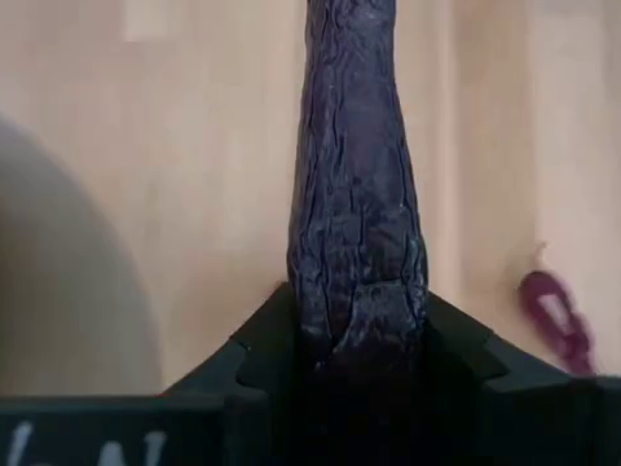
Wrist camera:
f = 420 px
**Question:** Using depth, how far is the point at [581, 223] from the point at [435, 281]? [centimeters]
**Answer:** 9.2 cm

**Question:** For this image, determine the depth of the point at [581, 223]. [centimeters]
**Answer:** 23.6 cm

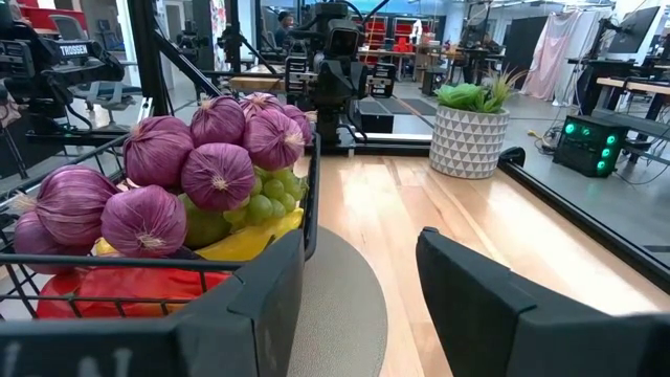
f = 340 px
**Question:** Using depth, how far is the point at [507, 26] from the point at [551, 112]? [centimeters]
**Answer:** 154.0 cm

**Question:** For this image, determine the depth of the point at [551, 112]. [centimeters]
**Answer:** 495.6 cm

